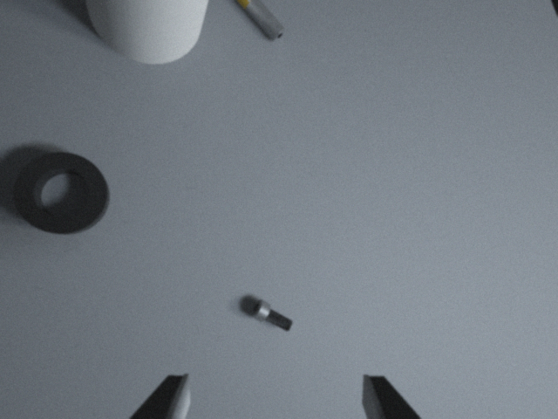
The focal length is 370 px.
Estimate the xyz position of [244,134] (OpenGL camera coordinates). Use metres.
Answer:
(-0.029, 0.062, -0.307)

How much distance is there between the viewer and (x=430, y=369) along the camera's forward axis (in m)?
0.347

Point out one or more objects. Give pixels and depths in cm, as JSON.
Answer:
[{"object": "bolt", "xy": [270, 315], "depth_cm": 28.8}, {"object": "battery", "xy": [263, 17], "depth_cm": 30.9}]

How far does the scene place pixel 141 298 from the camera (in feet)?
0.884

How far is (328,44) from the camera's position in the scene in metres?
0.343

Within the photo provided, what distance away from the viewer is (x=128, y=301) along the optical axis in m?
0.266

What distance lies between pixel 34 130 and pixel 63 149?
22 mm

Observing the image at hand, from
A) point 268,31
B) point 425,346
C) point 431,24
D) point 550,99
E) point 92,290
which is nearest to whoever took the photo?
point 92,290

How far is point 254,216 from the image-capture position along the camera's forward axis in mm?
304

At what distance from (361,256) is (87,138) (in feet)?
0.790

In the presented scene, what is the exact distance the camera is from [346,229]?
331 millimetres

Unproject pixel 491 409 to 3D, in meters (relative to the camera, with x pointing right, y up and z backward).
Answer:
(0.210, -0.198, -0.367)

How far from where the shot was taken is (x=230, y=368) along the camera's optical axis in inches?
11.26

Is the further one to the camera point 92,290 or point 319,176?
point 319,176

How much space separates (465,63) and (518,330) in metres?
0.288

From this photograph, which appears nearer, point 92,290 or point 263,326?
point 92,290

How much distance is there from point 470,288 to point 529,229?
108 mm

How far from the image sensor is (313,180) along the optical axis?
0.325m
